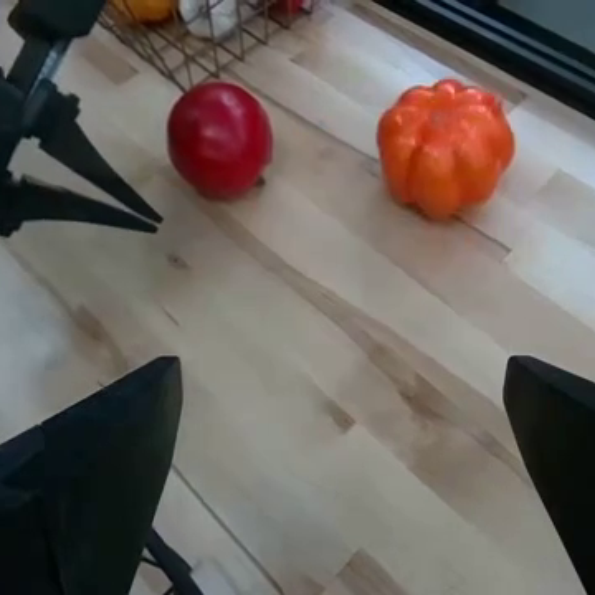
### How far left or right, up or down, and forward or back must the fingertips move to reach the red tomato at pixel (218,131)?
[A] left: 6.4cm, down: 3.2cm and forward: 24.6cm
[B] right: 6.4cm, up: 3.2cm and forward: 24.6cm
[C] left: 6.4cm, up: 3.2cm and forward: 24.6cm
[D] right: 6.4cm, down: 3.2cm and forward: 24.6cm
C

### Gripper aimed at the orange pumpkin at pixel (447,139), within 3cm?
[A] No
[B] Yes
A

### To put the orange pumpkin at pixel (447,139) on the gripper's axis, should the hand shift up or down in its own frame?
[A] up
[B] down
A

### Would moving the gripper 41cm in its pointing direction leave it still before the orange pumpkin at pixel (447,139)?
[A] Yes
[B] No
B

